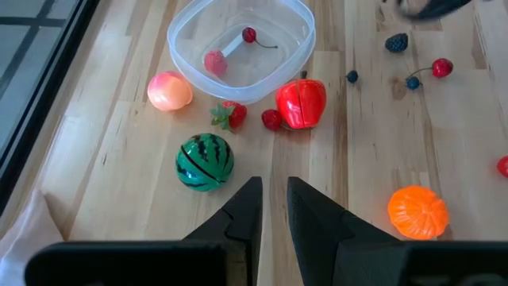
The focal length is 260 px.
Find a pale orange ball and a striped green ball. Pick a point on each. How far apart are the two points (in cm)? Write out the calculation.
Pale orange ball: pixel (170, 90), depth: about 31.0 cm
Striped green ball: pixel (205, 158), depth: about 25.1 cm
Difference in the image plane: about 9.5 cm
Depth difference = 31.0 - 25.1 = 5.9 cm
Distance = sqrt(difference in the image plane^2 + depth difference^2) = sqrt(9.5^2 + 5.9^2) = 11.2 cm
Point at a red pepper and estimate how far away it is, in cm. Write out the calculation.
Position in the image: (300, 98)
Edges: (283, 117), (324, 87)
Size in the image = sqrt((324 - 283)^2 + (117 - 87)^2) = 51 px
Physical size: about 5.6 cm
Depth = focal length * physical size / size in the image = 260 * 5.6 / 51 = 28.5 cm
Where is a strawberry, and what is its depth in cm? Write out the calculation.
Position in the image: (230, 114)
Edges: (210, 109), (243, 120)
Size in the image = sqrt((243 - 210)^2 + (120 - 109)^2) = 35 px
Physical size: about 4.1 cm
Depth = focal length * physical size / size in the image = 260 * 4.1 / 35 = 30.5 cm
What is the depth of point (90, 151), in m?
0.33
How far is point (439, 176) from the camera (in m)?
0.28
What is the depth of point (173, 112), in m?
0.34
